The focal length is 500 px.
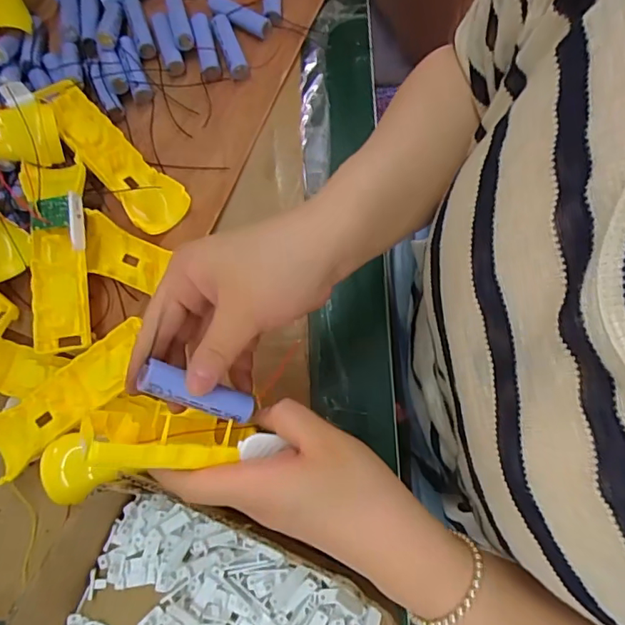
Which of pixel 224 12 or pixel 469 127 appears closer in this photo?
pixel 469 127

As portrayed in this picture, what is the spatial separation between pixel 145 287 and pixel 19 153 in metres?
0.152

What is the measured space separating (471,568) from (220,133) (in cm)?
39.3

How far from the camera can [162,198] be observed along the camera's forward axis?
1.410 ft

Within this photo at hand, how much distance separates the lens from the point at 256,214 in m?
0.440

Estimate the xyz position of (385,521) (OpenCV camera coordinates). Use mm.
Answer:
(39, 112, 270)

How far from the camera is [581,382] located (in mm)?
201

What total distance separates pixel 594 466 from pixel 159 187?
375 millimetres

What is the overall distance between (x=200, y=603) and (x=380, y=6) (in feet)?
3.748

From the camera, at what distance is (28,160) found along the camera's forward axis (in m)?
0.421

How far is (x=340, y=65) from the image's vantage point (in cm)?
50.4

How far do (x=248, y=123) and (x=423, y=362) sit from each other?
0.885ft

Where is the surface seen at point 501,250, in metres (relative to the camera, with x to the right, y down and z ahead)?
(0.087, -0.029, 0.233)

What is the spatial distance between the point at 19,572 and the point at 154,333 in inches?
10.58

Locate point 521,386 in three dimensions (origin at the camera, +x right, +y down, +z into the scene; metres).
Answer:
(0.095, 0.034, 0.230)

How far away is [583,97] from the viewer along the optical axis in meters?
0.196

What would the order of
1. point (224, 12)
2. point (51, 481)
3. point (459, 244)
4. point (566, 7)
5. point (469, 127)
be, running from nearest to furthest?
point (566, 7) < point (459, 244) < point (469, 127) < point (51, 481) < point (224, 12)

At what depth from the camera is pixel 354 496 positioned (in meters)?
0.274

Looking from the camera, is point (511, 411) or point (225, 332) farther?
point (225, 332)

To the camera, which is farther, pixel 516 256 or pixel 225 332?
pixel 225 332

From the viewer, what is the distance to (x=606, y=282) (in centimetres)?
18.4

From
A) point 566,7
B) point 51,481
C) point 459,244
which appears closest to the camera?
point 566,7

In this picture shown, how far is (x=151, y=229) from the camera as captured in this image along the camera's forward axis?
0.432 m
